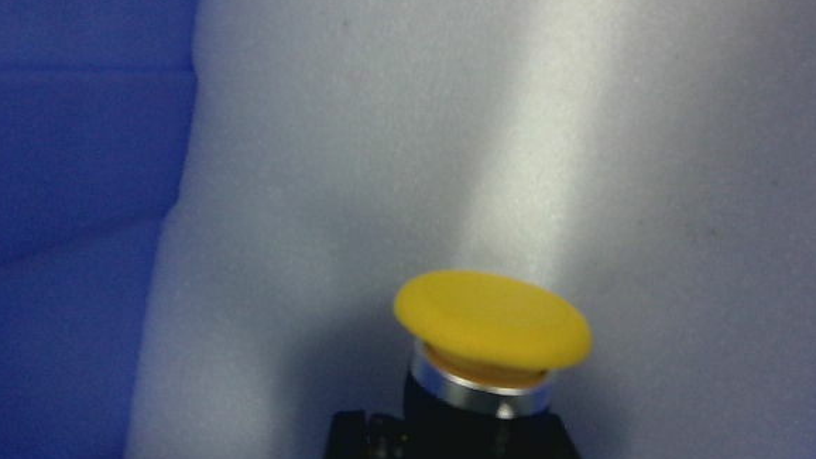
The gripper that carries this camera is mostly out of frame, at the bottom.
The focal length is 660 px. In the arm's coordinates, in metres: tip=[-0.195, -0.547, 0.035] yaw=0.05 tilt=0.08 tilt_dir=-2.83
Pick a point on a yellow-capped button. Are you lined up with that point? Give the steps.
Yellow-capped button: pixel (493, 326)
Spot straight below the gripper: (445, 454)
Gap right in the image ≈ 0.011 m
Gap up in the image ≈ 0.040 m
Image right, in the arm's axes = (cos(yaw), sin(yaw)) = (cos(0.05), sin(0.05)) = (0.999, 0.050)
Image up, in the arm's axes = (-sin(yaw), cos(yaw)) = (-0.050, 0.999)
Move = gap right · image right + gap up · image up = 0.011 · (0.999, 0.050) + 0.040 · (-0.050, 0.999) = (0.009, 0.041) m
Goal = tip + move = (-0.195, -0.547) + (0.009, 0.041) = (-0.186, -0.506) m
Distance to move = √(0.009² + 0.041²) = 0.042 m
Lined up (within 0.02 m)? 0.042 ≥ 0.02, so no
